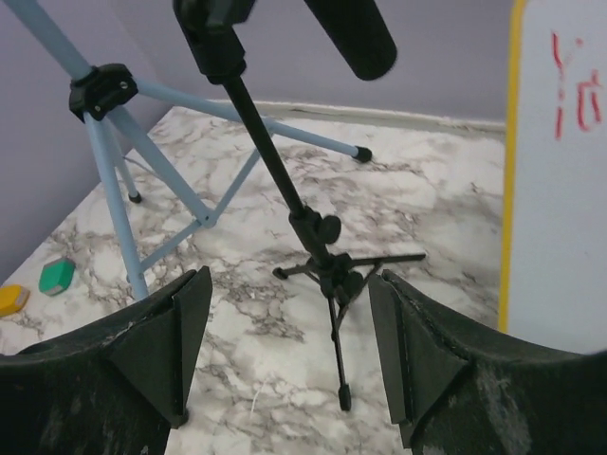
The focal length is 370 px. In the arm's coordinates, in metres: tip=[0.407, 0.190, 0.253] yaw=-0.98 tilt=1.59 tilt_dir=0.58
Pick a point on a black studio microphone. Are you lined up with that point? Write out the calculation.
Black studio microphone: pixel (353, 23)
Spot straight below the gripper: (382, 423)
Offset right in the picture ≈ 0.045 m, ignoring height (the point only appears left of the landing spot because of the viewpoint)
Offset up in the picture ≈ 0.179 m
Picture right, in the arm's axes = (cos(yaw), sin(yaw)) = (cos(-0.98), sin(-0.98)) = (0.557, -0.830)
Picture up, in the arm's axes = (-sin(yaw), cos(yaw)) = (0.830, 0.557)
Move = offset right × picture right + offset up × picture up = 0.045 × (0.557, -0.830) + 0.179 × (0.830, 0.557) = (0.174, 0.062) m
Goal = tip + move = (0.407, 0.190) + (0.174, 0.062) = (0.581, 0.252) m
Distance to move = √(0.174² + 0.062²) = 0.185 m
Lined up (within 0.02 m)? 0.185 ≥ 0.02, so no
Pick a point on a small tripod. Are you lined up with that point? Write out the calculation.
Small tripod: pixel (215, 47)
Spot straight below the gripper: (382, 423)
Offset right in the picture ≈ -0.016 m
Offset up in the picture ≈ 0.087 m
Picture right, in the arm's axes = (cos(yaw), sin(yaw)) = (cos(-0.98), sin(-0.98)) = (0.557, -0.830)
Picture up, in the arm's axes = (-sin(yaw), cos(yaw)) = (0.830, 0.557)
Move = offset right × picture right + offset up × picture up = -0.016 × (0.557, -0.830) + 0.087 × (0.830, 0.557) = (0.063, 0.062) m
Goal = tip + move = (0.407, 0.190) + (0.063, 0.062) = (0.470, 0.252) m
Distance to move = √(0.063² + 0.062²) = 0.088 m
Lined up (within 0.02 m)? 0.088 ≥ 0.02, so no
